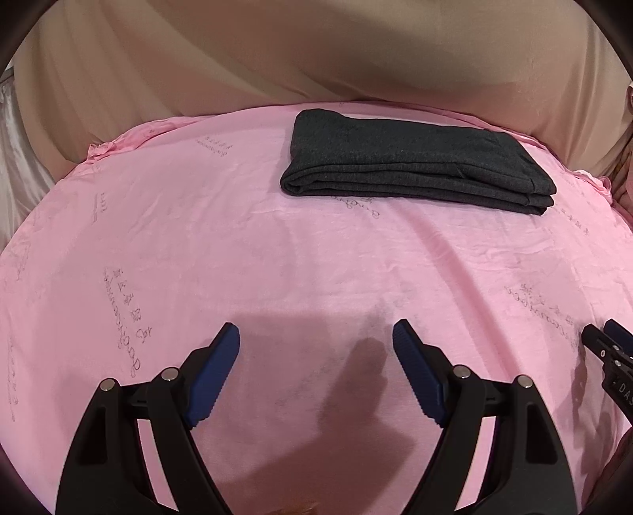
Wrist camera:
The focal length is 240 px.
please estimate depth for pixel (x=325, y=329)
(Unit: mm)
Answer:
129 millimeters or so.
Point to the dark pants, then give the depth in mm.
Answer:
(x=419, y=170), 190 millimeters
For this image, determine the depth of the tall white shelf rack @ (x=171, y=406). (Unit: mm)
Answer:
I can't tell, because I don't see any tall white shelf rack.
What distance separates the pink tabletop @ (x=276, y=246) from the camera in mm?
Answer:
It's 175 millimeters away.
